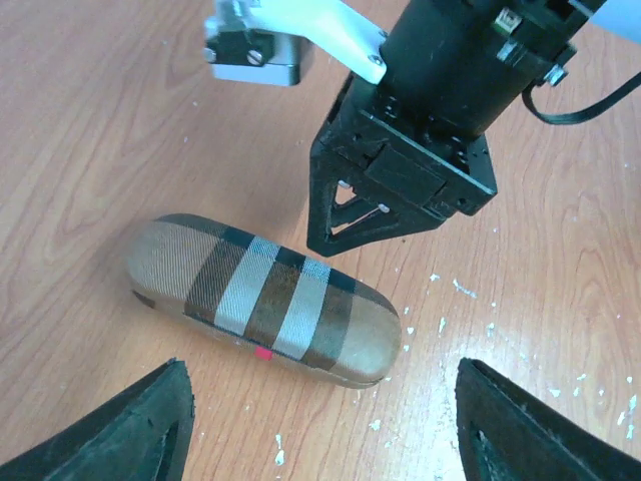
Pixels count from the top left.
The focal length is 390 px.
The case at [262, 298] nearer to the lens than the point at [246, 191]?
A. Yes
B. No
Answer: A
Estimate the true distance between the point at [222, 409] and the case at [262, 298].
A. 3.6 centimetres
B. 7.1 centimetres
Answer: B
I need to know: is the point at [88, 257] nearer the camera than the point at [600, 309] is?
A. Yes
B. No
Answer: A
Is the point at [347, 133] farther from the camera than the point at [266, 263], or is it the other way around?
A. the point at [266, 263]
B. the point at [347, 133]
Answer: A
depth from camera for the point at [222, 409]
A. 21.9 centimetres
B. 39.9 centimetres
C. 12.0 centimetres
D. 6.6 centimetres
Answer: A
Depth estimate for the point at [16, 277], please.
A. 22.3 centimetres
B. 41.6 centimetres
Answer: A
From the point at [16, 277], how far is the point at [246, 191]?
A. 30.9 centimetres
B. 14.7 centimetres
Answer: B
